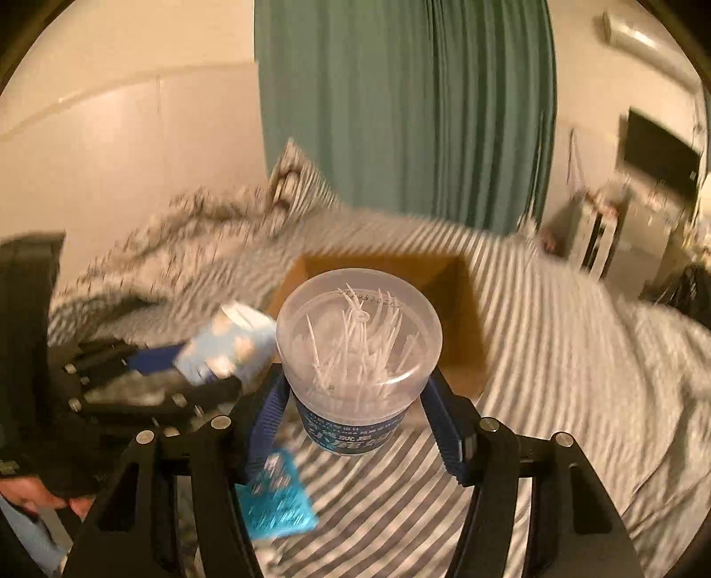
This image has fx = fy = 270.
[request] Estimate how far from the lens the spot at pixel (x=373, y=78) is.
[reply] 105.7 cm
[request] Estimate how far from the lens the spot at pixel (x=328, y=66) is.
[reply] 83.1 cm
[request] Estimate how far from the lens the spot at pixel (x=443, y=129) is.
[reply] 177.8 cm
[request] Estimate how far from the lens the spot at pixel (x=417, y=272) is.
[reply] 35.1 cm
